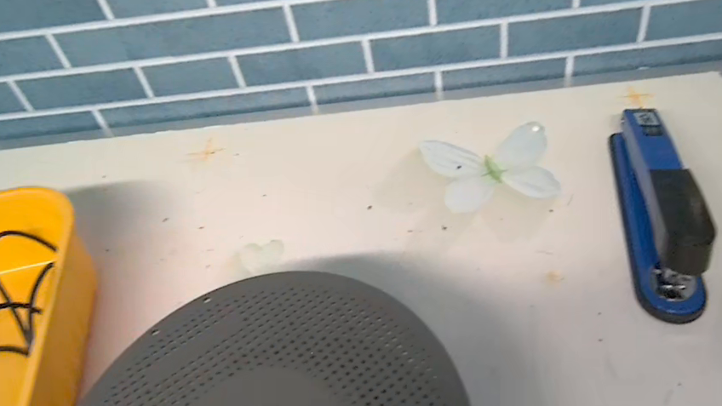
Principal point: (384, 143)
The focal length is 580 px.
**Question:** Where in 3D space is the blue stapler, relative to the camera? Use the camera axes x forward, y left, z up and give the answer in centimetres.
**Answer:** 34.8, -15.4, -1.2

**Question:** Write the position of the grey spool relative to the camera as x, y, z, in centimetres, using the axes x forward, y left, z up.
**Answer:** 28.6, 5.6, -8.9

